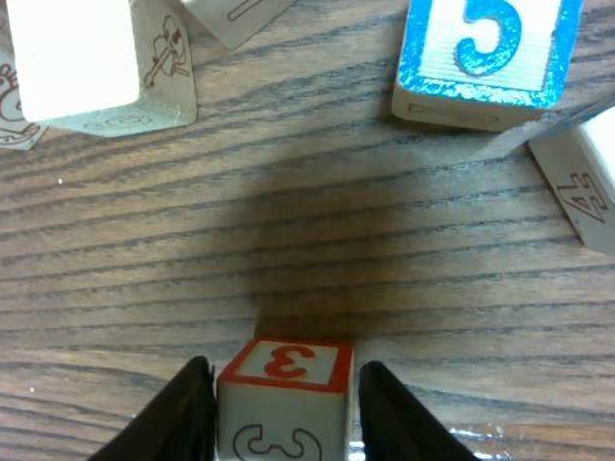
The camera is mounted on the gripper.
If the hand keeps moving straight where it points, how far until the fingertips are level with the numbered block seen at column 487, row 50? Use a full sentence. Answer: The along-axis distance from the fingertips to the numbered block seen at column 487, row 50 works out to 1.3 centimetres.
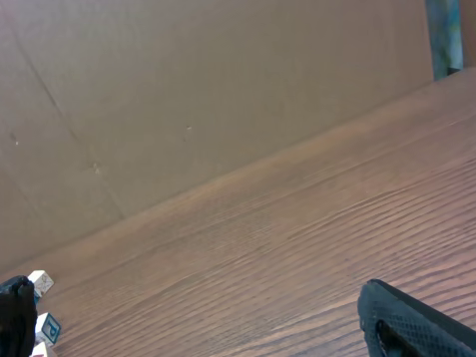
If the hand keeps moving straight where it points, how far until the fingertips are level with the cube seen at column 46, row 327? Use a full sentence. Answer: The along-axis distance from the fingertips to the cube seen at column 46, row 327 works out to 21.3 centimetres.
